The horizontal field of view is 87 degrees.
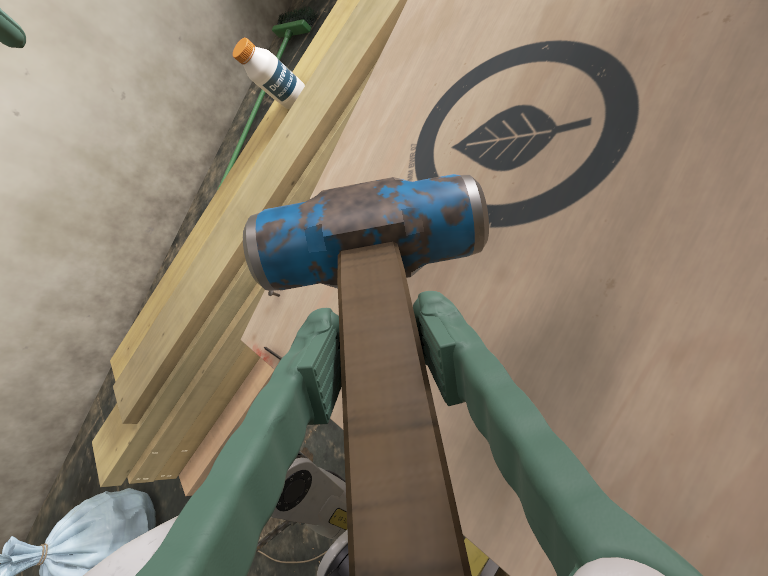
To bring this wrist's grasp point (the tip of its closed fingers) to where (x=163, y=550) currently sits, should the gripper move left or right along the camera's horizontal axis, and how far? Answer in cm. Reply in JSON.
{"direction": "left", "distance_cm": 4.4}

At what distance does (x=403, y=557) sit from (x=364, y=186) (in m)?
0.16

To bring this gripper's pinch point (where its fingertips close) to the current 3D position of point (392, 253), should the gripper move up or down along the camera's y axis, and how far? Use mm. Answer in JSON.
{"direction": "up", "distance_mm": 36}

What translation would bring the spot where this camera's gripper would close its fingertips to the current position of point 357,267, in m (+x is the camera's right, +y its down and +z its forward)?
(-0.011, -0.030, 0.007)

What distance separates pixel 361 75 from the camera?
3.379ft

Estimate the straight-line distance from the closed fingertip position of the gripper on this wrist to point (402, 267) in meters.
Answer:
0.03

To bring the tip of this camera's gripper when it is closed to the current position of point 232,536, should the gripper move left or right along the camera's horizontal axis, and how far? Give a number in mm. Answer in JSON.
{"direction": "left", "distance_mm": 33}

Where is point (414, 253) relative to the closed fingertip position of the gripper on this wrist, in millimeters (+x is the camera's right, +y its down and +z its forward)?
(16, -37, 23)

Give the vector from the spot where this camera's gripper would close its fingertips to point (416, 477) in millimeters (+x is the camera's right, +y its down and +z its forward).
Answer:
(11, 36, -56)

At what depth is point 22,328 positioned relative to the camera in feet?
6.10

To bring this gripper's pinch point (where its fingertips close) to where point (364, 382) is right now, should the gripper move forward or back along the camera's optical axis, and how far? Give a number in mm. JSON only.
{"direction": "back", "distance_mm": 33}

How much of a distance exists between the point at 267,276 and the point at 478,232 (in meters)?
0.10

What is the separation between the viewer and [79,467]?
207.0cm

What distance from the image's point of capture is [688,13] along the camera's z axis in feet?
0.89

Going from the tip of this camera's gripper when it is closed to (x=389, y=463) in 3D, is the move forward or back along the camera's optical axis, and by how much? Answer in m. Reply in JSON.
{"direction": "back", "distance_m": 0.052}

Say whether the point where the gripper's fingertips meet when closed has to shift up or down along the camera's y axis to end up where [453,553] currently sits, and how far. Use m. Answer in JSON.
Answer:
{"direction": "down", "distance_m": 0.049}

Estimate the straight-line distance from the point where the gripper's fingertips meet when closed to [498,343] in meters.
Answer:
0.13

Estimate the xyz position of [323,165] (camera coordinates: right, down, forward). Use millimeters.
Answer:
(-162, -327, 1081)

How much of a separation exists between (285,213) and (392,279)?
6.7 cm

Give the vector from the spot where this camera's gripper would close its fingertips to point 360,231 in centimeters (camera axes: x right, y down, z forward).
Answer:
(-1.0, -4.7, 1.2)
